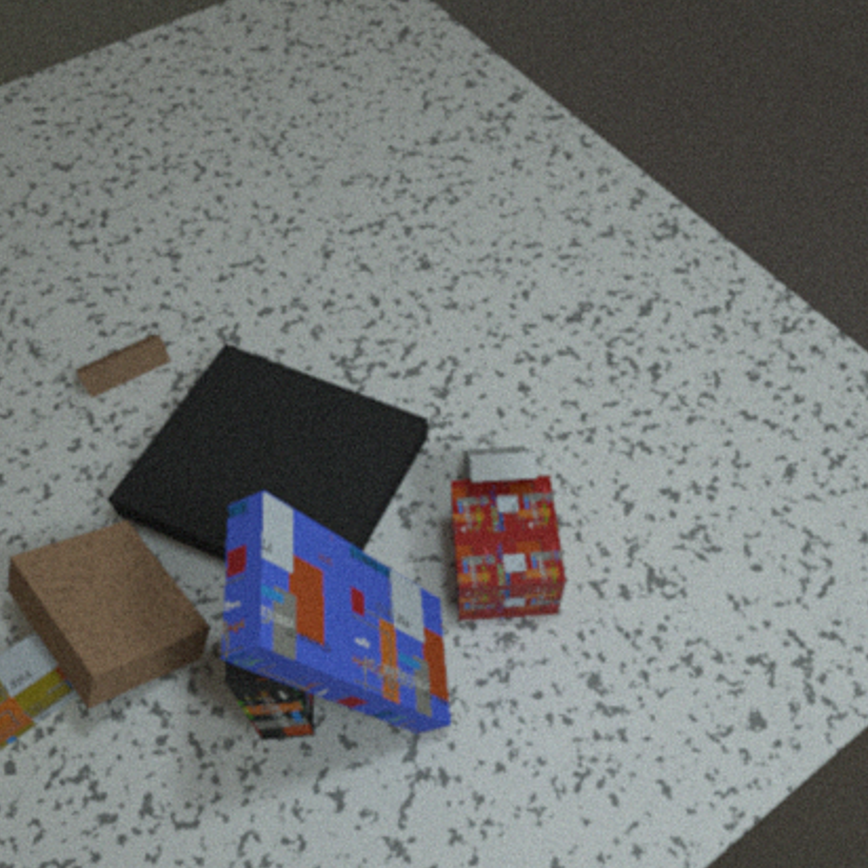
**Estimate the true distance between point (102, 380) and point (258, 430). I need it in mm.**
164 mm

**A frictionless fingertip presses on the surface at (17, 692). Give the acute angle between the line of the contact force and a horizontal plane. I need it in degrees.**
90°

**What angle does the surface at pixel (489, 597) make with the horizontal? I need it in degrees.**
89°

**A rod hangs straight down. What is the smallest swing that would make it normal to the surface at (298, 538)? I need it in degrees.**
59°

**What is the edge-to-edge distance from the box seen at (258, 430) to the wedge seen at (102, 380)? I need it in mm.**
52 mm

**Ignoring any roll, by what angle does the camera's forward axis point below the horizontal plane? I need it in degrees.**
55°

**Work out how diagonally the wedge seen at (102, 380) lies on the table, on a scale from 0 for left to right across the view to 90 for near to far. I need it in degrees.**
33°

